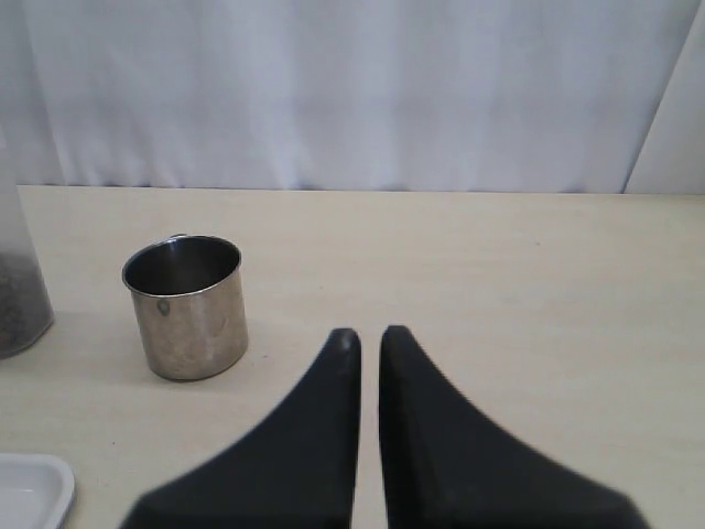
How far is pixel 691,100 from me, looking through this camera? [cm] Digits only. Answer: 62.7
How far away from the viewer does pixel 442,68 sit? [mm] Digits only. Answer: 618
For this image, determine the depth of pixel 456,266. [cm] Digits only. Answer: 54.5
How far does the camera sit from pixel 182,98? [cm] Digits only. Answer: 65.2
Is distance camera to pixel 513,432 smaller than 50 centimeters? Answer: Yes
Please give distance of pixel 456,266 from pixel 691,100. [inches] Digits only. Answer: 13.7
